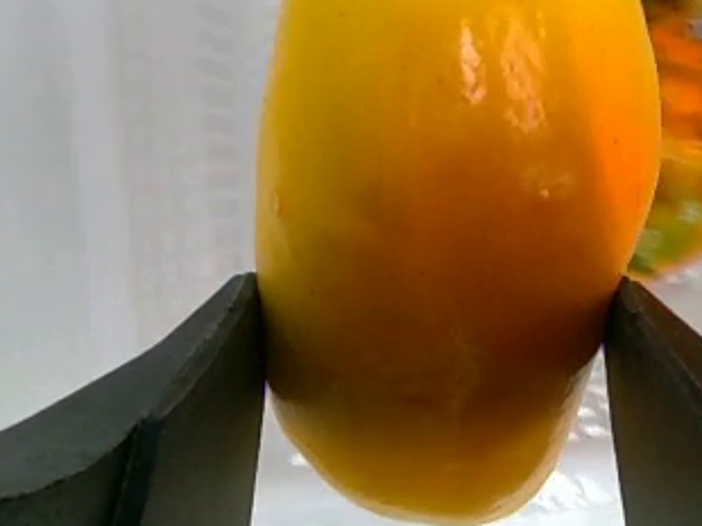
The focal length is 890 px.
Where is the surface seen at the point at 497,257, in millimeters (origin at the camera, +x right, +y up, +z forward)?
(20, 1, 120)

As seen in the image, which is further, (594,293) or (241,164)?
(241,164)

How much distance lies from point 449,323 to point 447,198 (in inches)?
0.75

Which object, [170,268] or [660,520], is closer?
[660,520]

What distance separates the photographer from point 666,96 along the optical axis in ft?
0.853

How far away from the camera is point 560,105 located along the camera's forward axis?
4.45 inches

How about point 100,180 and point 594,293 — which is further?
point 100,180

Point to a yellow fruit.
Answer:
(456, 184)

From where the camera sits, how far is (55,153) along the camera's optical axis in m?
0.367

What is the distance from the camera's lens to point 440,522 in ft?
0.502

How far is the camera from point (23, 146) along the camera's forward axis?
0.367m

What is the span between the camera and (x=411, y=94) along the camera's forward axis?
0.112 metres

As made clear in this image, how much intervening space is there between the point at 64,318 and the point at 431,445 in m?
0.264

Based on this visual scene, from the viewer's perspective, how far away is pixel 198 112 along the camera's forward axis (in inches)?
14.35

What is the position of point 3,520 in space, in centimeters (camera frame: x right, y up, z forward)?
(-2.2, -1.6, 6.0)

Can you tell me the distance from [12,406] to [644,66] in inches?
12.45

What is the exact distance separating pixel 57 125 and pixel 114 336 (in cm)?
8.7

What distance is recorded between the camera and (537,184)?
116mm
